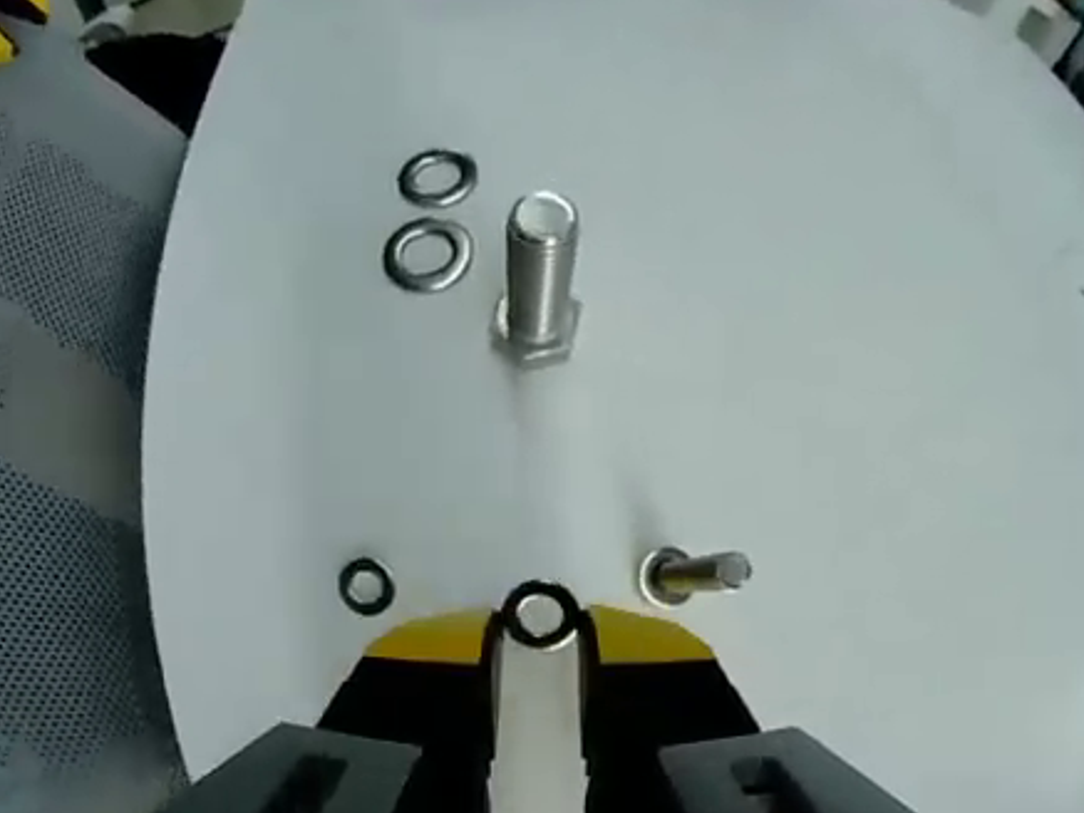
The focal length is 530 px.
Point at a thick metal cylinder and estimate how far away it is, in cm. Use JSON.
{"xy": [544, 224], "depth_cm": 13.3}
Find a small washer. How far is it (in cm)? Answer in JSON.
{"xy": [427, 229], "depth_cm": 21.4}
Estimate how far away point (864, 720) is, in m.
0.138
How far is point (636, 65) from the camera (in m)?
0.266
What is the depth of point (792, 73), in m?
0.276
